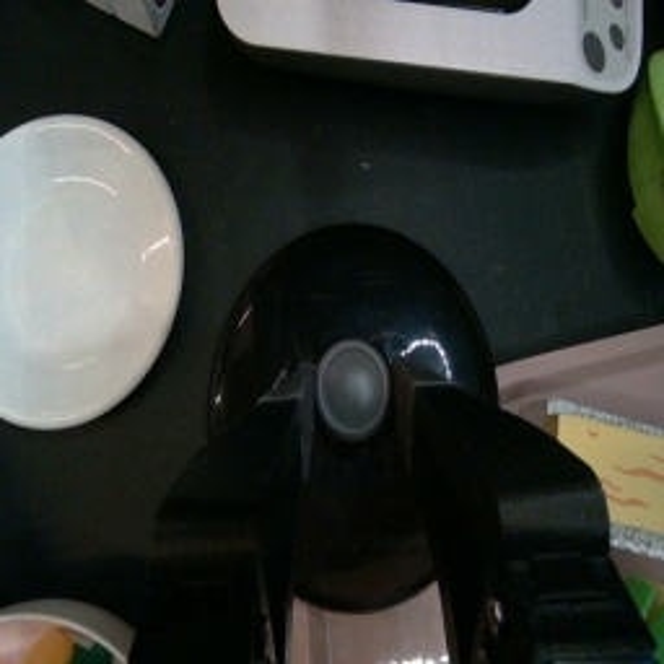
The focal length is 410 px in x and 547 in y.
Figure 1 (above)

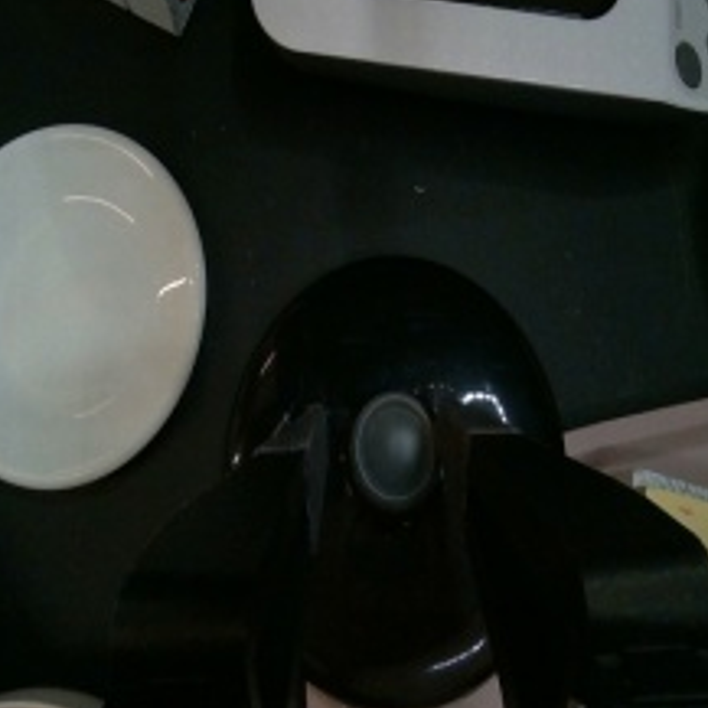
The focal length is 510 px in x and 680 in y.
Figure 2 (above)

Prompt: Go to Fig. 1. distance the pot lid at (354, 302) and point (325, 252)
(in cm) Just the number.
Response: 2.0

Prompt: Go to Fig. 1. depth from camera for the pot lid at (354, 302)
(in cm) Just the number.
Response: 15.8

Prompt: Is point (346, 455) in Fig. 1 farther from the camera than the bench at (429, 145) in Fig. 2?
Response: No.

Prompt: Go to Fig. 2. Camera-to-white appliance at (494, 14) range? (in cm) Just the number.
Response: 18.1

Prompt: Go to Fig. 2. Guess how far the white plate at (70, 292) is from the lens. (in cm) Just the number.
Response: 18.7

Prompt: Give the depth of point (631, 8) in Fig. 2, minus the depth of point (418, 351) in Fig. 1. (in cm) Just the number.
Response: 2.8

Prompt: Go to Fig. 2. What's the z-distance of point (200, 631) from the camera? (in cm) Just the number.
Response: 7.0

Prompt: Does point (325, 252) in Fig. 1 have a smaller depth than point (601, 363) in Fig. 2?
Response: Yes.

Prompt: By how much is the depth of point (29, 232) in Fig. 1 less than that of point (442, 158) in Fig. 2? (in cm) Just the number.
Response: 3.5

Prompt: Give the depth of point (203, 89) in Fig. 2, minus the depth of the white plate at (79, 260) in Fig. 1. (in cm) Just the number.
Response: 3.6

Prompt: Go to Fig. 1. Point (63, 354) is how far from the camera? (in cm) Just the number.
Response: 16.6

